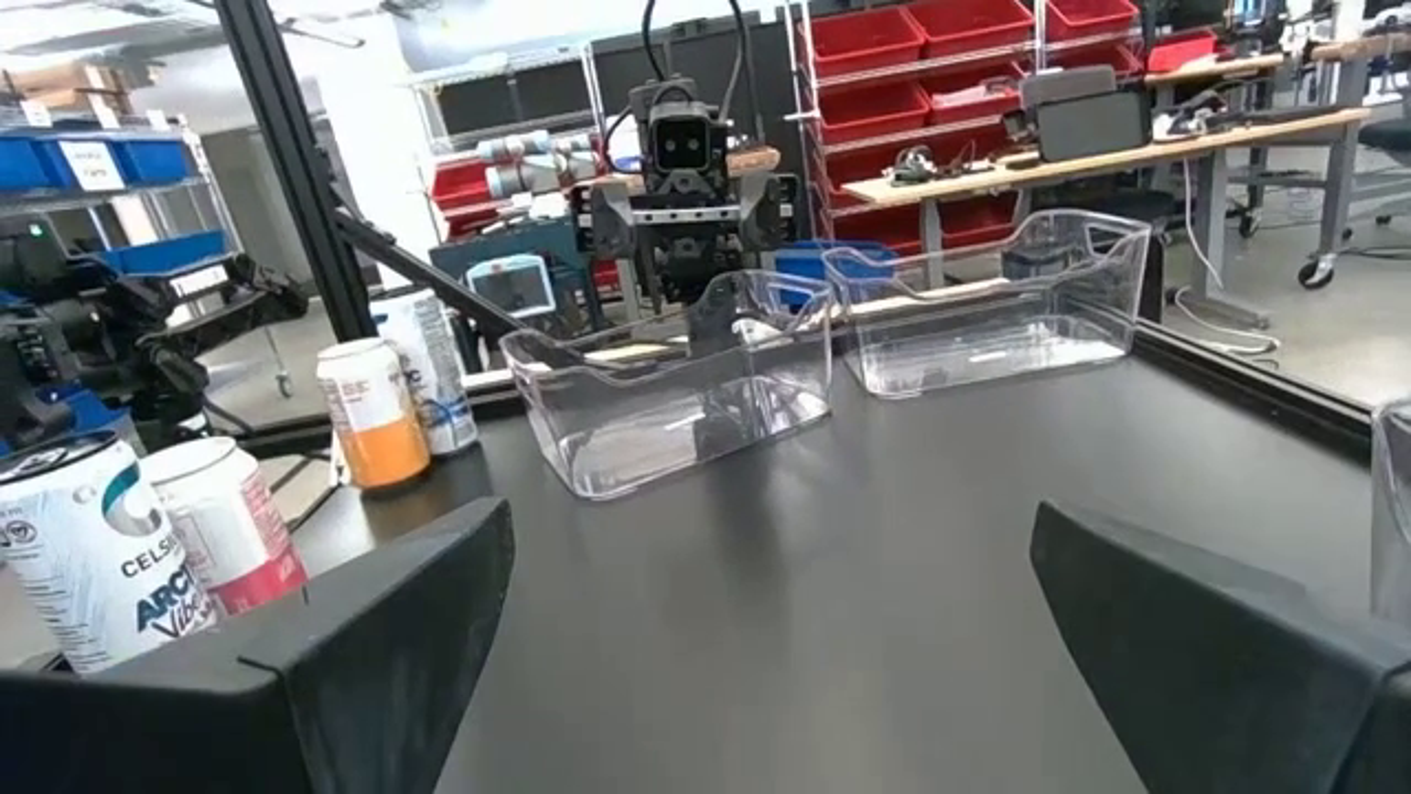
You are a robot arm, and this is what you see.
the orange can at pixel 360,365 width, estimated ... 0.06 meters
